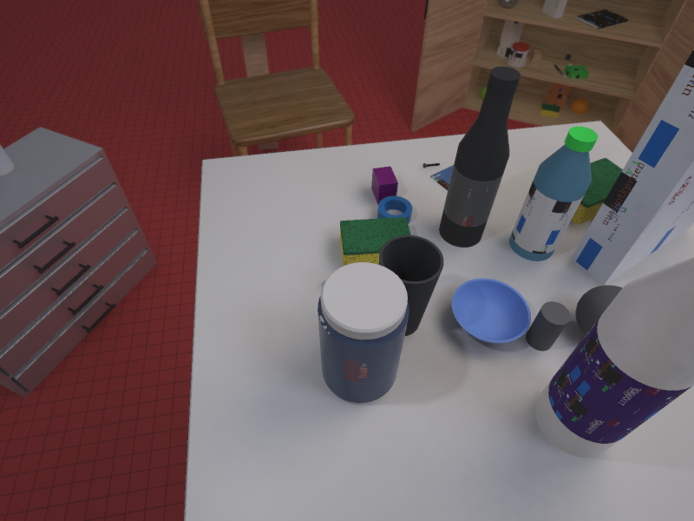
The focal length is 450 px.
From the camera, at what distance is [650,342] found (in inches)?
11.91

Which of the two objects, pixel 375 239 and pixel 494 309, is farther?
pixel 375 239

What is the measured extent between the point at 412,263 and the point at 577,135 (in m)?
0.224

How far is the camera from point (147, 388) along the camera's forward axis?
1.397m

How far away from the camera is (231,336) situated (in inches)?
20.47

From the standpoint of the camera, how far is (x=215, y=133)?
230.3 cm

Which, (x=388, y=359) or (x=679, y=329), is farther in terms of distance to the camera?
(x=388, y=359)

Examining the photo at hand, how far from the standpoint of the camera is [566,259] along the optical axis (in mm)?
603

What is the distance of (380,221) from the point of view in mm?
601

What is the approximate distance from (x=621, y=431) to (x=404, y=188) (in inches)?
16.88

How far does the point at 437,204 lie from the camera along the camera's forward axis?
67.2 centimetres

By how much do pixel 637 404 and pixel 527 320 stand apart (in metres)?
0.171

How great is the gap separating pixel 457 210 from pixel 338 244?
16.4 centimetres

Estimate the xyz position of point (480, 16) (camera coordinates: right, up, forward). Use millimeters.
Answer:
(628, 1148, 2117)

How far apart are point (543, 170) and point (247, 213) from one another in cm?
39.8

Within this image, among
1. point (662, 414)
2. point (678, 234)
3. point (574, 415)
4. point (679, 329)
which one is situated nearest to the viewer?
point (679, 329)

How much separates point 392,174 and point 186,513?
482 millimetres

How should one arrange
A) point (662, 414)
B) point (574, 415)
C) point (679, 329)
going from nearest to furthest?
point (679, 329) < point (574, 415) < point (662, 414)

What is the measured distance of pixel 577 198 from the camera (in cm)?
51.9

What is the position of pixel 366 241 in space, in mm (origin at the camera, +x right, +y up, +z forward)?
(25, 24, 577)

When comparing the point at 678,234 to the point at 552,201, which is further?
the point at 678,234

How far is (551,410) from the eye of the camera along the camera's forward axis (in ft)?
1.406

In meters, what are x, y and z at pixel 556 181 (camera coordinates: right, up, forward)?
(0.237, 0.090, 0.509)
